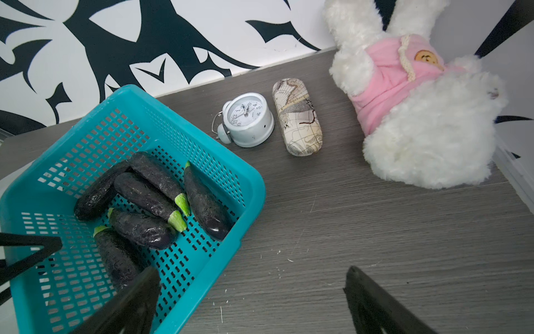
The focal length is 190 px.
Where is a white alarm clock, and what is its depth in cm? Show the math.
Position in the image: (249, 118)
Edge pixels: (221, 113), (274, 126)
Apparent span = sqrt((274 - 221)^2 + (126 - 113)^2) = 55 px
Physical span ≈ 9.7 cm
Distance from the camera = focal length * physical span / apparent span = 190 * 9.7 / 55 = 33.5 cm
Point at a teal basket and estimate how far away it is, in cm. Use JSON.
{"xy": [251, 184], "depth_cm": 20.0}
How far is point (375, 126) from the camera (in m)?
0.246
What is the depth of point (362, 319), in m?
0.086
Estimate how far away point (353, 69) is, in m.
0.232
